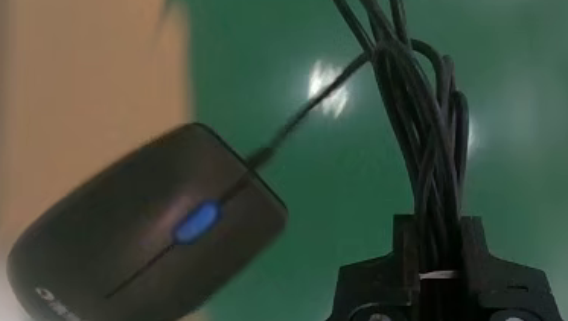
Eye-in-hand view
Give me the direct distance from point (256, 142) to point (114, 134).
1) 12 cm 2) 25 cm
1)
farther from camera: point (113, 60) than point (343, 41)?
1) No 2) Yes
1)
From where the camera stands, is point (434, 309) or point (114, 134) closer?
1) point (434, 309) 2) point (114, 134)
1)
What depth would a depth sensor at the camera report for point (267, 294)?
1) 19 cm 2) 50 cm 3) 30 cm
2)
